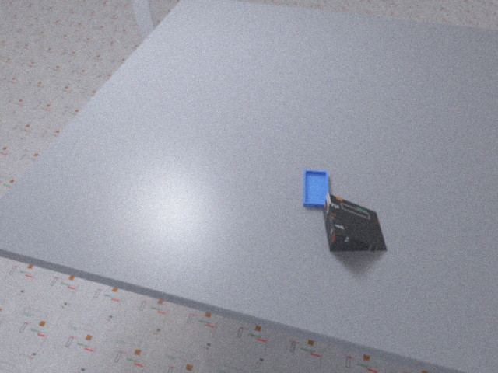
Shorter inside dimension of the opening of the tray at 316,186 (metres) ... 0.039
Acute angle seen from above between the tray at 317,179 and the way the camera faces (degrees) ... 7
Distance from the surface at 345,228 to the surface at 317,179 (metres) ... 0.152
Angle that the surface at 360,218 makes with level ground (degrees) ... 30
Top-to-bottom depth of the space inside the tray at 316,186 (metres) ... 0.008
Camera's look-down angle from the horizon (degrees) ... 49
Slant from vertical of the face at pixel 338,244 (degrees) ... 0
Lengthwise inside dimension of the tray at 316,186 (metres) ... 0.078
